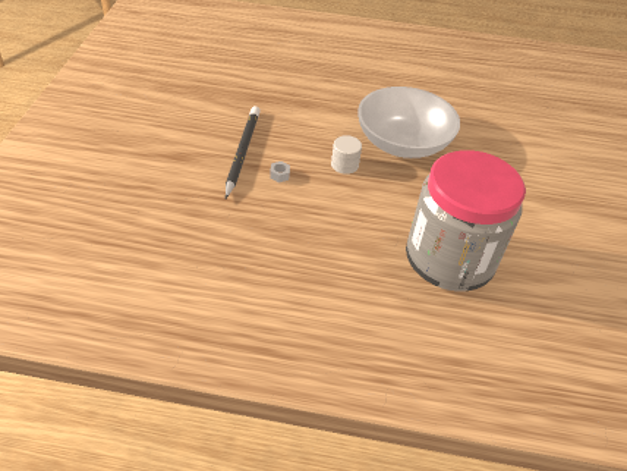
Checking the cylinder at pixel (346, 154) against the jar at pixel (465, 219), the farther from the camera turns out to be the cylinder.
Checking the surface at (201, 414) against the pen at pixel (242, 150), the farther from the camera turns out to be the surface at (201, 414).
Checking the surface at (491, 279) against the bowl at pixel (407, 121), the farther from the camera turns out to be the bowl at pixel (407, 121).
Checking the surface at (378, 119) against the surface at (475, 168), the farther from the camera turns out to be the surface at (378, 119).
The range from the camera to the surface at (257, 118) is 67 centimeters.
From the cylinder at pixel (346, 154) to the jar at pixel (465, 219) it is 18 centimeters.
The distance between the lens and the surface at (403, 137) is 67 centimeters.
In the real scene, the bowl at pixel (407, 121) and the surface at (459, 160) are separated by 20 centimeters, point to point.
